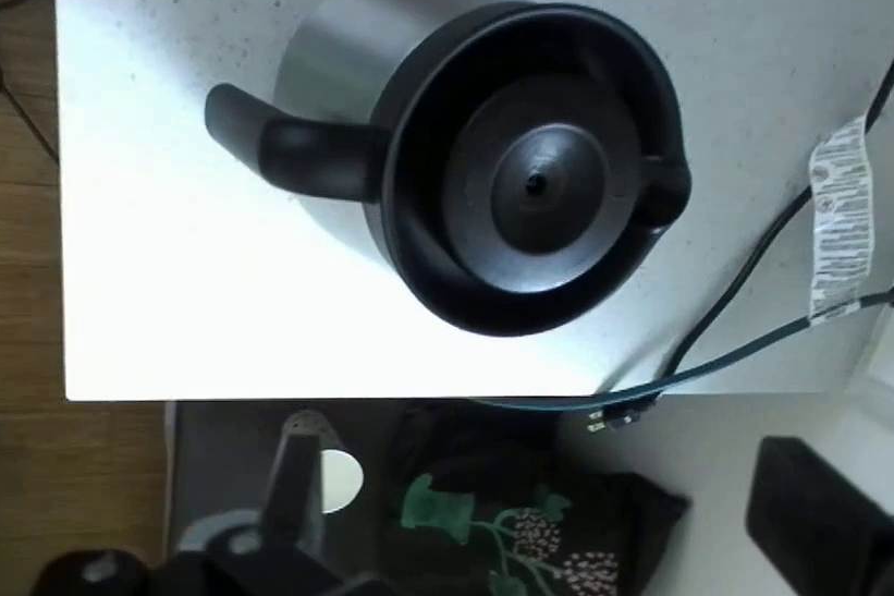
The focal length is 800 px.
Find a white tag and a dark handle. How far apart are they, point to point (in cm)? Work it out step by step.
White tag: pixel (842, 174), depth: about 54.4 cm
Dark handle: pixel (319, 158), depth: about 29.6 cm
Difference across the image: about 34.0 cm
Depth difference = 54.4 - 29.6 = 24.8 cm
Distance = sqrt(difference across the image^2 + depth difference^2) = sqrt(34.0^2 + 24.8^2) = 42.1 cm
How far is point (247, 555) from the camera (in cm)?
11.3
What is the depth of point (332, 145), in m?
0.296
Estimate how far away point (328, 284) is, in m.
0.496
